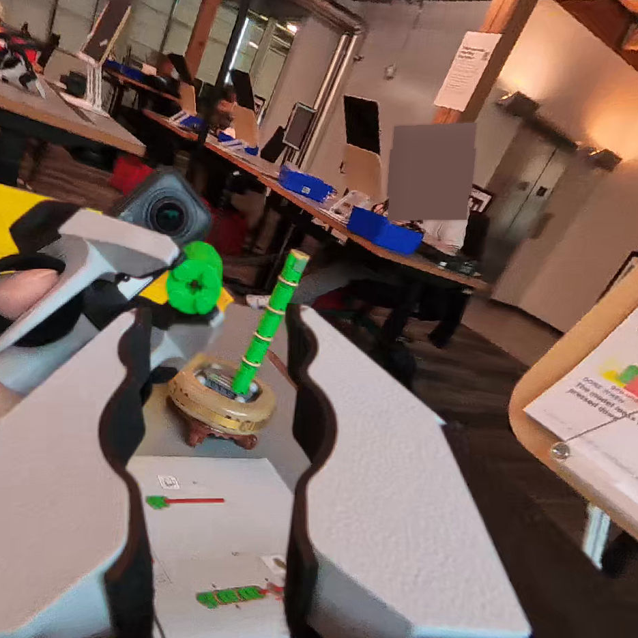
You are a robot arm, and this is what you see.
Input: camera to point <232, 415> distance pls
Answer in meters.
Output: 0.454
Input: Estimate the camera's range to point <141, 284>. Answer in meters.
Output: 0.272
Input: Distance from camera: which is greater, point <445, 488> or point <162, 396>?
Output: point <162, 396>
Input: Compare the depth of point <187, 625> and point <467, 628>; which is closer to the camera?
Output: point <467, 628>
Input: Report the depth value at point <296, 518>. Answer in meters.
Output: 0.076
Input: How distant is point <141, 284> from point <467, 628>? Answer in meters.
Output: 0.240
